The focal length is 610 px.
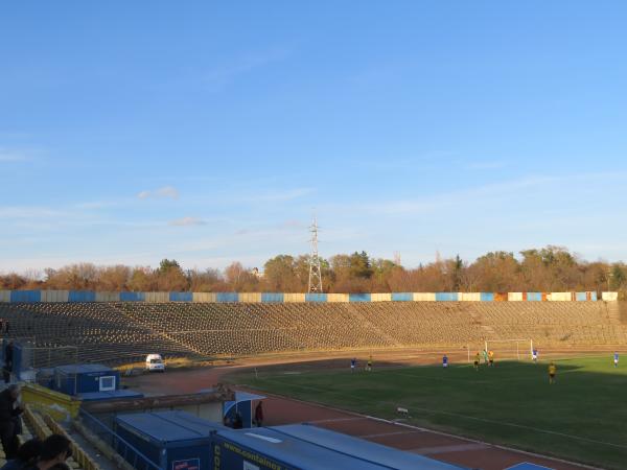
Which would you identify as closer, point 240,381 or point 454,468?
point 454,468

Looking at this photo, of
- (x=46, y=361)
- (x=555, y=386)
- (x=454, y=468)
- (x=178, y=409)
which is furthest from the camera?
(x=46, y=361)

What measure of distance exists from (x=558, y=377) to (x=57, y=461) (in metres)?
47.1

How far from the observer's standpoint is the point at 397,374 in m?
51.5

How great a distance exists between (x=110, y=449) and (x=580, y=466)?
16239mm

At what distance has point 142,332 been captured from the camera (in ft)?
230

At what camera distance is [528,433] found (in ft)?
89.2

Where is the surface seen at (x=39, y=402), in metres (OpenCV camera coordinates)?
(-10.42, 6.37, 23.14)

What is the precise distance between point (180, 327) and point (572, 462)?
193 feet

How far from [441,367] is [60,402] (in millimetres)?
41040

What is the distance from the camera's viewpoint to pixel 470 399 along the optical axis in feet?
122

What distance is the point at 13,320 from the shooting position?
6272 cm

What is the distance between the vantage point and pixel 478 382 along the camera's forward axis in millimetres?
44844

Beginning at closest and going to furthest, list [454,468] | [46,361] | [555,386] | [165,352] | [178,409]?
[454,468]
[178,409]
[555,386]
[46,361]
[165,352]

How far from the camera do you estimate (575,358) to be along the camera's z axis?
209 ft

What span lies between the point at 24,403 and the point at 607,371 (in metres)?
45.8

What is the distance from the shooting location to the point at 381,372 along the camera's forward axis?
53.4 m

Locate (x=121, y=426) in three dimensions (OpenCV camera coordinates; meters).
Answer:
(-5.62, 5.62, 17.86)

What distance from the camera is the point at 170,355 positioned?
214 feet

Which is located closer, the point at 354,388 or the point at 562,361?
the point at 354,388

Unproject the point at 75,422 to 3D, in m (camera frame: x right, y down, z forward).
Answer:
(-8.09, 6.39, 20.73)

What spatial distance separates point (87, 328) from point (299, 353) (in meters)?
24.2
